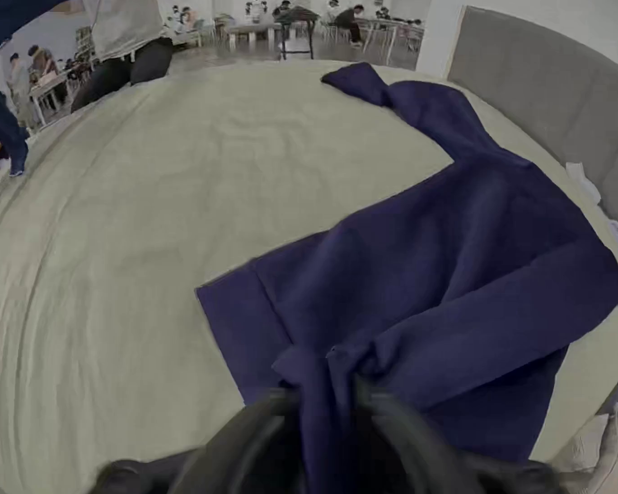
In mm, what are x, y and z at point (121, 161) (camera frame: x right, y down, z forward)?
(-291, -138, 321)

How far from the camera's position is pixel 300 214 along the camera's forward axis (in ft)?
0.809

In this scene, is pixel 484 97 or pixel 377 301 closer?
pixel 377 301

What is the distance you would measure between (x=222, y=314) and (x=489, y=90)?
1.073m

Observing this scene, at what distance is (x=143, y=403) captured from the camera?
131 mm

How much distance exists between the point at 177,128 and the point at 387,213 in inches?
14.93

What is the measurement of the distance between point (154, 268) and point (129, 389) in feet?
0.342

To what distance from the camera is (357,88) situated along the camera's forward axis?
48.1 centimetres

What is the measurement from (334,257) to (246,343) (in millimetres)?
92

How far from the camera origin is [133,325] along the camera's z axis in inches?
6.59

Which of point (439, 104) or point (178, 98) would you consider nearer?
point (439, 104)

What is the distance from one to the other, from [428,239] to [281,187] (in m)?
0.158

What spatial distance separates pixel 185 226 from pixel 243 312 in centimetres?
11.4

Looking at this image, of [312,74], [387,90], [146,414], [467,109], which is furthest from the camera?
[312,74]

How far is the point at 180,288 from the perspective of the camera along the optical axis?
0.190 meters

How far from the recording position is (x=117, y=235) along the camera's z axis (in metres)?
0.226

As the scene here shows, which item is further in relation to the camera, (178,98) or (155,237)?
(178,98)

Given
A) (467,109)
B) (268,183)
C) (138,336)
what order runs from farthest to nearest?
(467,109) > (268,183) > (138,336)

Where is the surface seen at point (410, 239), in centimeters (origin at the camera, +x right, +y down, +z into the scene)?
(9.0, -0.8, 21.6)

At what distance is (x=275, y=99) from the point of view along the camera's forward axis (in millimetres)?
457

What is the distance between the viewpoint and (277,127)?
0.370m

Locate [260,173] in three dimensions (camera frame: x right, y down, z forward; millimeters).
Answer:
(-56, -86, 289)

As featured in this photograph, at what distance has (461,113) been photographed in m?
0.370
